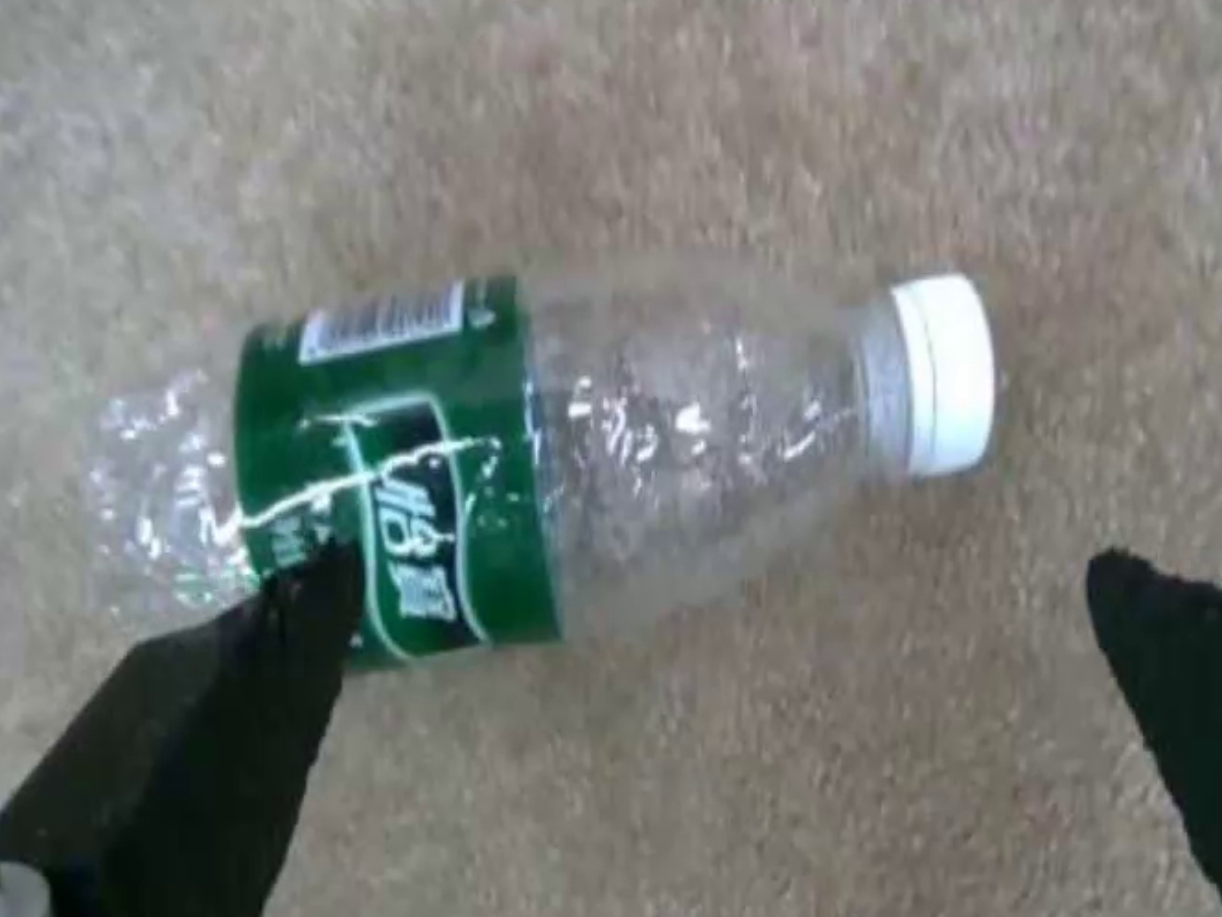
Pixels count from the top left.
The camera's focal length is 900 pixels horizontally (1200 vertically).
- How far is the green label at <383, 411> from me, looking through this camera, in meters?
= 0.162
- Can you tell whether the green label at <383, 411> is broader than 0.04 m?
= Yes
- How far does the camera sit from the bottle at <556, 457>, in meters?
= 0.167
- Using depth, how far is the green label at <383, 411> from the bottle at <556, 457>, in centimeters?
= 3.2
